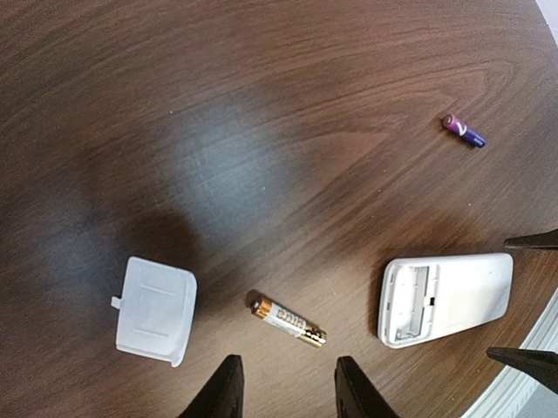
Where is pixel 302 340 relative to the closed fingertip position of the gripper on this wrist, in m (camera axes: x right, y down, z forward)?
(0.007, 0.013, 0.055)

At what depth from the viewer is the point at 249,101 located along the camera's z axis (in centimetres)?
14.1

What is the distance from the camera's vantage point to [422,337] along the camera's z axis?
0.527 ft

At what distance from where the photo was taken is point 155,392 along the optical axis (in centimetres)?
12.8

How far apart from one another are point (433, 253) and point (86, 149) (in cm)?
21.4

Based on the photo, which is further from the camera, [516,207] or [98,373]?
[516,207]

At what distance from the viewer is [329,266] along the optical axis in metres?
0.156

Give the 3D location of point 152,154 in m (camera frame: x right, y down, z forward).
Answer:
(-0.064, -0.030, 0.127)

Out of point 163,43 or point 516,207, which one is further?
point 516,207

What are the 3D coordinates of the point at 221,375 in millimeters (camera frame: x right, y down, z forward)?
(-19, 47, 77)

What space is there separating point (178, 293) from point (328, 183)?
0.095 metres

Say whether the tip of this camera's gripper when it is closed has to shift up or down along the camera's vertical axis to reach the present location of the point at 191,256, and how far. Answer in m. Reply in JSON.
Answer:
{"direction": "up", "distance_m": 0.035}

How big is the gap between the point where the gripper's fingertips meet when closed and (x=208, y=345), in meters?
0.061

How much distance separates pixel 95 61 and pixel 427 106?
20.7 cm

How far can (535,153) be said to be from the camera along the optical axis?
9.12 inches

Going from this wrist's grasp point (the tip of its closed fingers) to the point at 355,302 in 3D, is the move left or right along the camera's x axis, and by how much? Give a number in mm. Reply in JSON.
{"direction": "right", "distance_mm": 39}

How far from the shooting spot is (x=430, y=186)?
178 millimetres

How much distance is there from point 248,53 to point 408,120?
0.107 m

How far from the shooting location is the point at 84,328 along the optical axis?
0.384ft

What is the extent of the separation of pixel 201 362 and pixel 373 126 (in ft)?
0.537

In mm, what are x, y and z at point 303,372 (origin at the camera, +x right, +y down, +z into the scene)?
(10, 89, 154)

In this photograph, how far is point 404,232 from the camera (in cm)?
17.2

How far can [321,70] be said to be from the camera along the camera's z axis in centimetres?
15.3

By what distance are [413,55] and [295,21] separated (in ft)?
0.296
